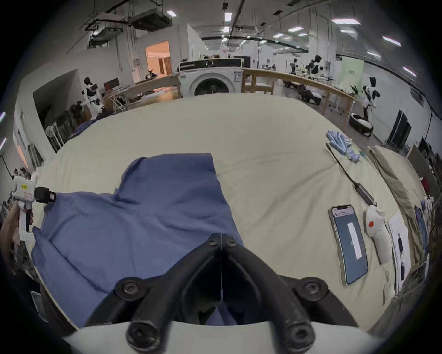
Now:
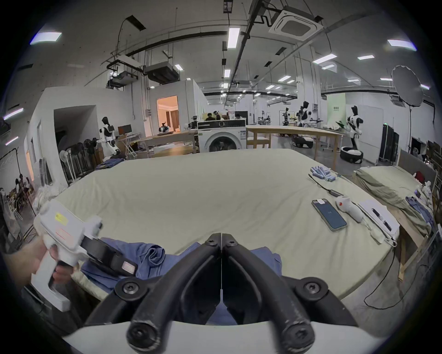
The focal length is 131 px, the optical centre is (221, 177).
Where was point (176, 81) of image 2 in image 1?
[168, 26]
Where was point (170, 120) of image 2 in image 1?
[163, 67]
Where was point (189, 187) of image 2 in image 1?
[130, 156]
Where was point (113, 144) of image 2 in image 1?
[98, 103]
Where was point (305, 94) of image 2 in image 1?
[318, 49]
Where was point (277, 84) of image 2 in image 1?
[287, 35]
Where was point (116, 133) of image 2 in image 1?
[102, 90]
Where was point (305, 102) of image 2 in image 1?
[317, 56]
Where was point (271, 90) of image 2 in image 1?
[280, 39]
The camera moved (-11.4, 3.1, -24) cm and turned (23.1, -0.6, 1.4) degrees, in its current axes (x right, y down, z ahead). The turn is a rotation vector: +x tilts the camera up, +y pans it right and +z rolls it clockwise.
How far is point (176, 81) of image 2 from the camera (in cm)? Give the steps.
In image 1: (168, 26)
Lens distortion: too large to triangulate
Depth by eye ≈ 500.5 cm
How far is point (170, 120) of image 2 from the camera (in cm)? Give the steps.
In image 1: (163, 67)
Lens distortion: too large to triangulate
Depth by eye ≈ 592.7 cm
